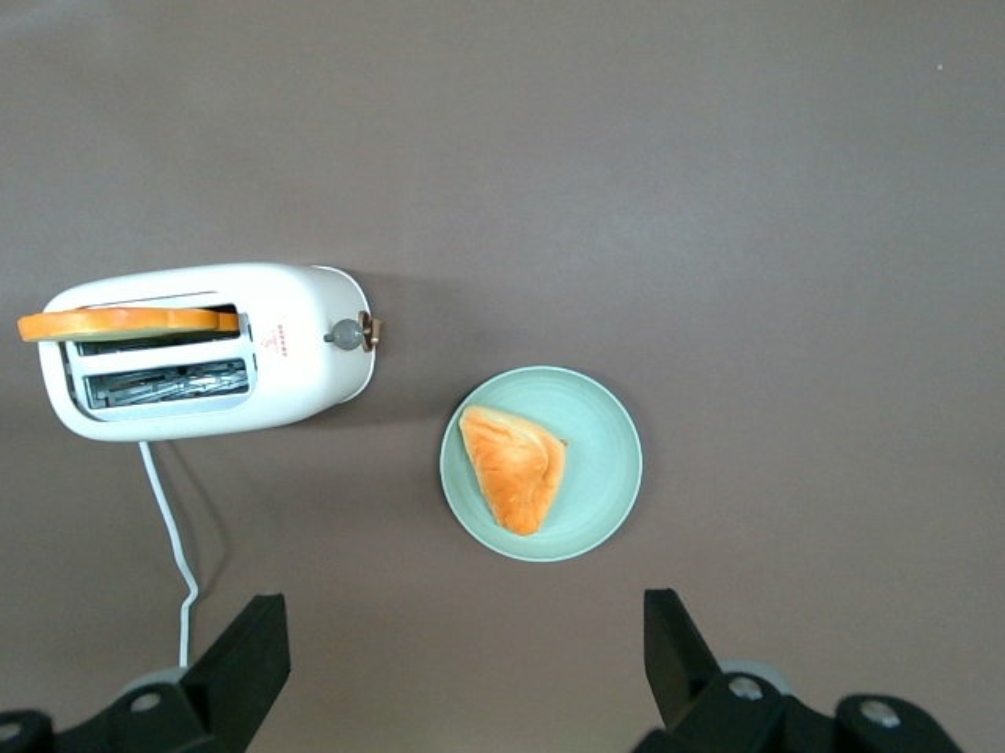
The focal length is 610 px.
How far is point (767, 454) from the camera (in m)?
0.611
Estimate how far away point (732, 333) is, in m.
0.597
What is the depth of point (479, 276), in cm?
59.8
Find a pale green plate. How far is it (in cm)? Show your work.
Pixel: (573, 407)
Endpoints: (440, 463), (641, 463)
Size in pixels = 641 - 440 = 201 px
True size ≈ 20.0 cm
Distance = focal length · true size / size in pixels = 610 · 20.0 / 201 = 60.7 cm
